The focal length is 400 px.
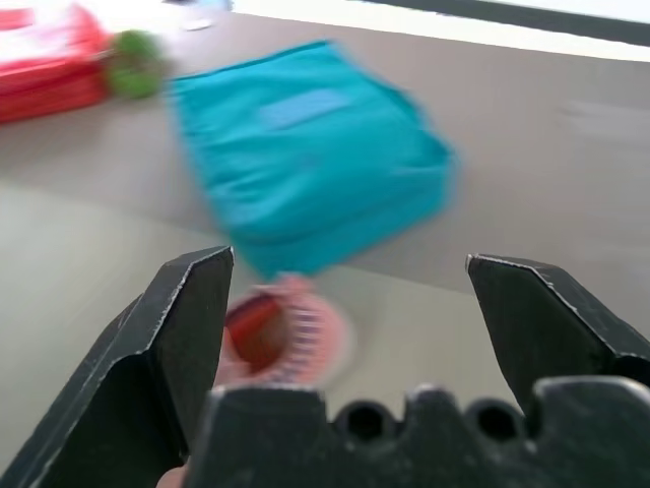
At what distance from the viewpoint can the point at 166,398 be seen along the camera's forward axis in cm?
6.2

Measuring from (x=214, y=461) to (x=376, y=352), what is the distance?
0.688 ft

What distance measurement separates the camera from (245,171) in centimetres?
27.8

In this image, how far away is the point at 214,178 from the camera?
27.5 centimetres

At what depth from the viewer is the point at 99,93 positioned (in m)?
0.43

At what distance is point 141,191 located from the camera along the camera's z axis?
1.155ft

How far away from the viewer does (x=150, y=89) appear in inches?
17.77

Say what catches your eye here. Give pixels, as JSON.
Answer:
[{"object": "loose shoe", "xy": [279, 334]}]

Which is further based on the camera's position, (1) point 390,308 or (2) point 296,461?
(1) point 390,308

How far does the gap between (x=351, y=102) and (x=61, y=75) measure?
0.30m

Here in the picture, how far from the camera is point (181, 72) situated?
47.3 cm

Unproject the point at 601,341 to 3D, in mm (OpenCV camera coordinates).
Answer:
(43, 15, 61)

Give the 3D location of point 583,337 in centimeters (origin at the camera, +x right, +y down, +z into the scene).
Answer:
(4.2, 1.5, 6.3)

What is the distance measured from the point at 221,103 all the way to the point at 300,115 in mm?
71

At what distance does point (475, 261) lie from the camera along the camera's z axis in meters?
0.10

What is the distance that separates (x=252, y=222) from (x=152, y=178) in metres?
0.17

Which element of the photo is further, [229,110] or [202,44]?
[202,44]

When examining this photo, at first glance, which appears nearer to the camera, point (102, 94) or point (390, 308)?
point (390, 308)
